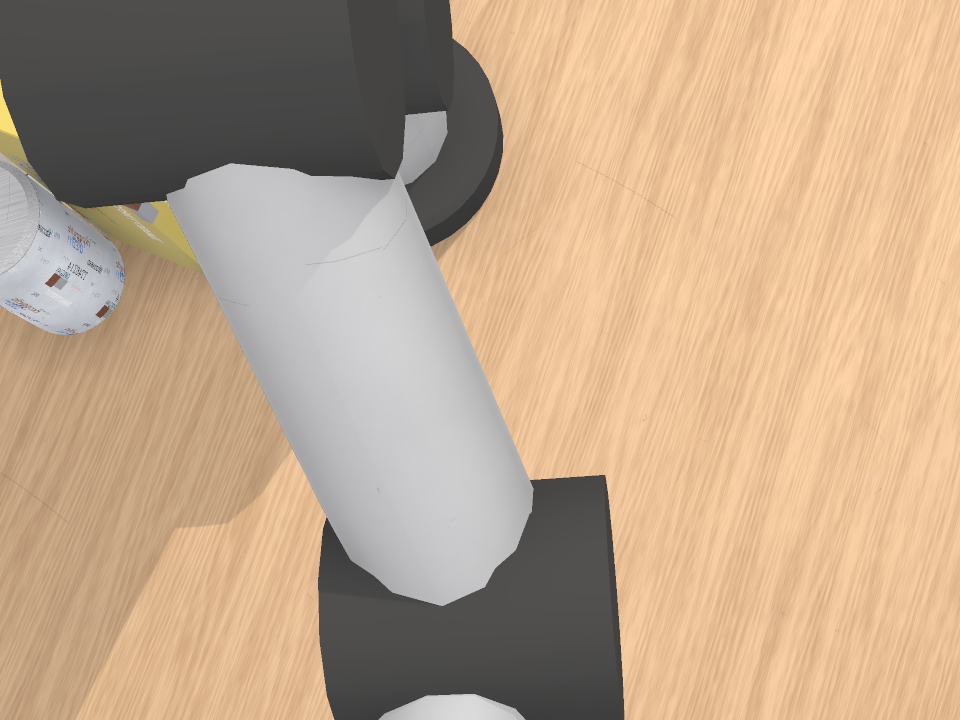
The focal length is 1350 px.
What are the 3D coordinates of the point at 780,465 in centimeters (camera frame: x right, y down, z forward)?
(16.2, 5.7, 72.4)

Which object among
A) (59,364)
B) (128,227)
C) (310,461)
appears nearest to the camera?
(310,461)

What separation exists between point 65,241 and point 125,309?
87mm

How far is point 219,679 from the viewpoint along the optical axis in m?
0.737

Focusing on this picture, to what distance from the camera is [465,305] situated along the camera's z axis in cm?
76.6

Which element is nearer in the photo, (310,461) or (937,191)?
(310,461)

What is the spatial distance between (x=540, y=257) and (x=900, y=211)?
0.201m

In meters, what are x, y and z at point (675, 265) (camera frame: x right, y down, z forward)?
(0.110, -0.053, 0.756)

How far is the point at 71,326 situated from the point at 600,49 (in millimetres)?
347

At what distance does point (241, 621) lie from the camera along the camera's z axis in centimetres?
74.3

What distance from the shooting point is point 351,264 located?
1.489ft

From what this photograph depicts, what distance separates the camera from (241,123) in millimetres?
419

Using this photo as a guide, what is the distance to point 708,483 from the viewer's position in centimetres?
72.7

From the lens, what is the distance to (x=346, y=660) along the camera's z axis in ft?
1.671

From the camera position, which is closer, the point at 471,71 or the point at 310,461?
the point at 310,461

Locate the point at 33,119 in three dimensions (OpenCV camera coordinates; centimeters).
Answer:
(-14.0, -7.5, 42.1)

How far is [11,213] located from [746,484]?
1.338ft

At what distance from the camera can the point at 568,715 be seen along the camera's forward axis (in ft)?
1.689

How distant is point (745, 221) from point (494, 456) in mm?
312

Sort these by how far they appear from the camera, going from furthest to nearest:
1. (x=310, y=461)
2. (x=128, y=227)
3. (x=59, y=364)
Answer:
(x=59, y=364)
(x=128, y=227)
(x=310, y=461)

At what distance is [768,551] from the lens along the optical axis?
0.715 m

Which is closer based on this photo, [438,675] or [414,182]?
[438,675]
